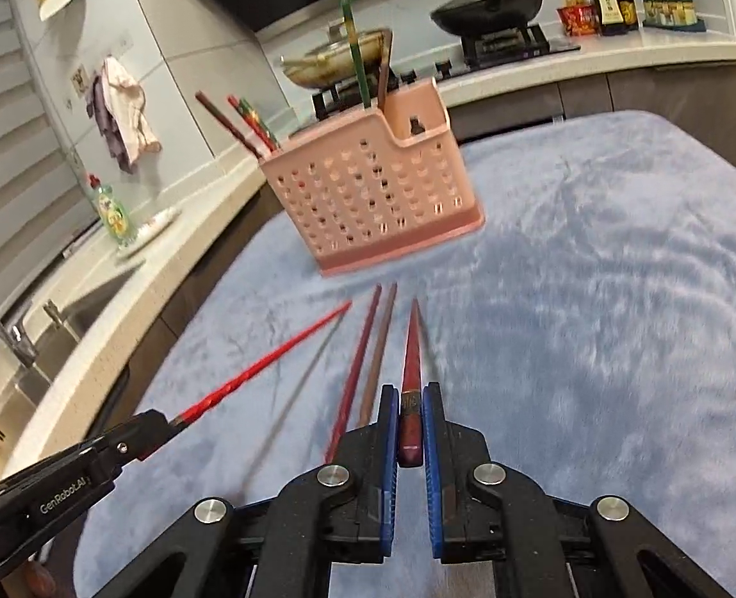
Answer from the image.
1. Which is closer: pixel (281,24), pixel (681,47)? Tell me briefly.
Pixel (681,47).
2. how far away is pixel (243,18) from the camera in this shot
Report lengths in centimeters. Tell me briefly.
I'd estimate 105.4 cm.
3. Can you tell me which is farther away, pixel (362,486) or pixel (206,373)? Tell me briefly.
The more distant is pixel (206,373).
